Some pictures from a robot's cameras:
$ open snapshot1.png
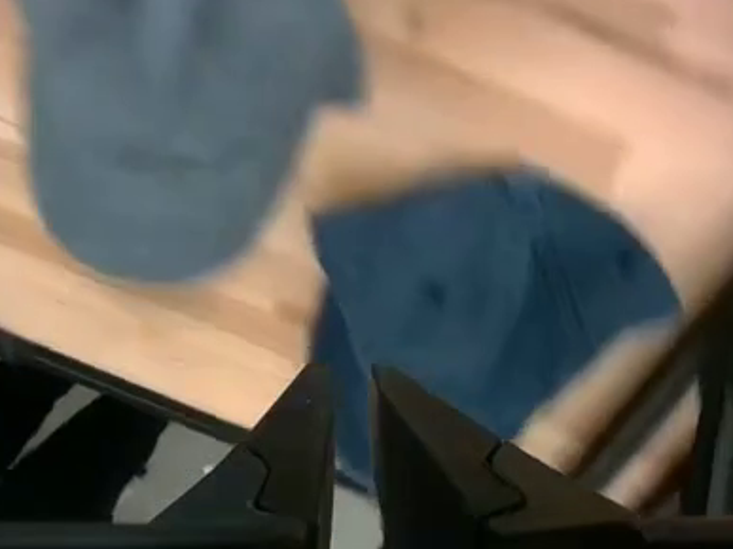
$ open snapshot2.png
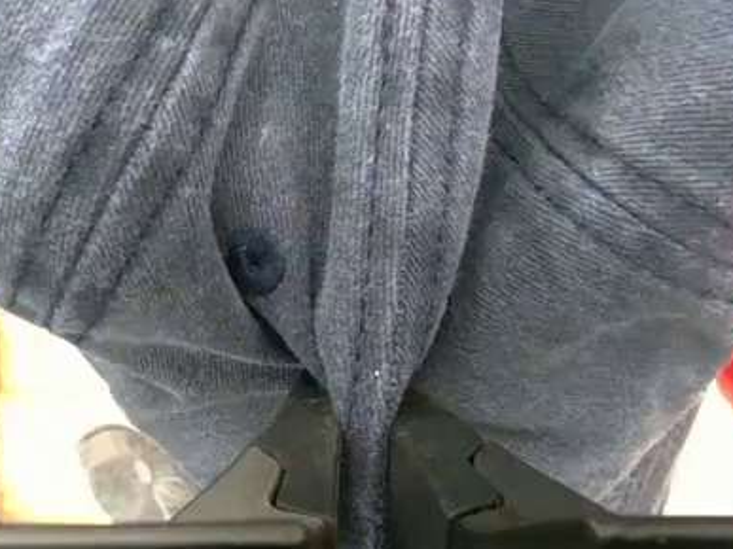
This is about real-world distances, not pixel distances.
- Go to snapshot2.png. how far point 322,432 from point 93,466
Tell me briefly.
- Roughly 40.2 centimeters.
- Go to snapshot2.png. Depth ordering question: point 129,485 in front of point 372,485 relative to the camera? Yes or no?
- no
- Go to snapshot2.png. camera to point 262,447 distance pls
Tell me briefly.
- Looks like 7.2 centimeters.
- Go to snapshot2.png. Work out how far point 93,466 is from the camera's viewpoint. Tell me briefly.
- The depth is 41.4 centimeters.
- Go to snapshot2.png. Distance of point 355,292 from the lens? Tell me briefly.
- Roughly 9.1 centimeters from the viewpoint.
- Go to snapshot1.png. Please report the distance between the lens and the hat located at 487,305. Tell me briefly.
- The camera is 36.5 centimeters from the hat located at 487,305.
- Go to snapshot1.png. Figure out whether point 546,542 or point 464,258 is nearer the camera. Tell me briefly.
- That would be point 546,542.
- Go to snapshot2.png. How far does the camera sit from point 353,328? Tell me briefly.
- That's 9.1 centimeters.
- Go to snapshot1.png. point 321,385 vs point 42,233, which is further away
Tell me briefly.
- The farther one is point 42,233.
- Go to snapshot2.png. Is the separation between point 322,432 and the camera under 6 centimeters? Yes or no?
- no
